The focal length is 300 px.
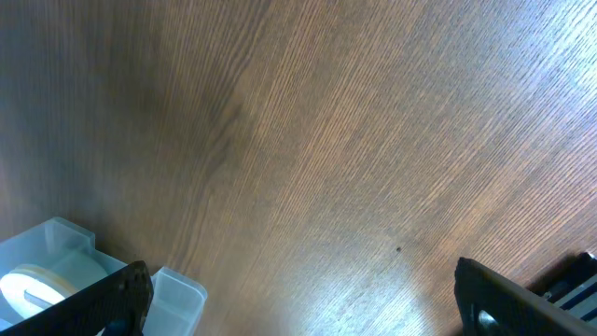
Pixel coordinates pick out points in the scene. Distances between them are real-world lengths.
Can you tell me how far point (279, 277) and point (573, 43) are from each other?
0.330 metres

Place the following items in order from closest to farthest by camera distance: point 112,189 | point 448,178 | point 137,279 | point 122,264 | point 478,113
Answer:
1. point 137,279
2. point 478,113
3. point 448,178
4. point 112,189
5. point 122,264

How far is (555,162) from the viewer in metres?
0.229

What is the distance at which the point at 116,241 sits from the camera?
1.318 feet

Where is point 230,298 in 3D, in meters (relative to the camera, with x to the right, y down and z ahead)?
(-0.084, 0.170, 0.390)

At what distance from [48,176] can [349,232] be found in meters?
0.383

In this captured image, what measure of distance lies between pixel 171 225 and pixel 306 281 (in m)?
0.173

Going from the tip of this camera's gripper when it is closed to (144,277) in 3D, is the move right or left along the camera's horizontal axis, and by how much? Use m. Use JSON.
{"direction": "left", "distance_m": 0.048}

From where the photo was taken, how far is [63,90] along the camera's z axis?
1.045 ft

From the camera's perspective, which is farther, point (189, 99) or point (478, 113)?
point (189, 99)

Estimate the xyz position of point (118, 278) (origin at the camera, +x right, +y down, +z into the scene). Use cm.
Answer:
(-4.9, 3.1, 8.3)

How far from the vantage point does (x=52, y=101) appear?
32.8cm

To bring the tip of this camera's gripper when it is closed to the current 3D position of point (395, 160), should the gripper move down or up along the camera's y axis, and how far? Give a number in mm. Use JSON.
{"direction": "up", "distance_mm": 41}

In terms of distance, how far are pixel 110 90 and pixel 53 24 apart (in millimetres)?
76

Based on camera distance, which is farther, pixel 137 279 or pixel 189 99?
pixel 189 99

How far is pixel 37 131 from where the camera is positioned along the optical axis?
1.160 feet

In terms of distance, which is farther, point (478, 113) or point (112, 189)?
point (112, 189)

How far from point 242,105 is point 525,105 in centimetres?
22.4

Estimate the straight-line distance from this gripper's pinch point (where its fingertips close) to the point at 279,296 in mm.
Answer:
298

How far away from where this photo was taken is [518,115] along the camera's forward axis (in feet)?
0.729

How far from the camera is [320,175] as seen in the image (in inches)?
11.19

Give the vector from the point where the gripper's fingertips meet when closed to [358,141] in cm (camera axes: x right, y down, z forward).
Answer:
(5.4, -5.7, 16.6)

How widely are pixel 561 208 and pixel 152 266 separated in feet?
1.474

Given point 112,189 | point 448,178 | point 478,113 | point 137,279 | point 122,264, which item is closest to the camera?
point 137,279

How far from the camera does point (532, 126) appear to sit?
0.732 feet

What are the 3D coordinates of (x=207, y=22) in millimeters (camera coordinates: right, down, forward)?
(-74, -120, 251)

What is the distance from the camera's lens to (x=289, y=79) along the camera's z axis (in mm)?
254
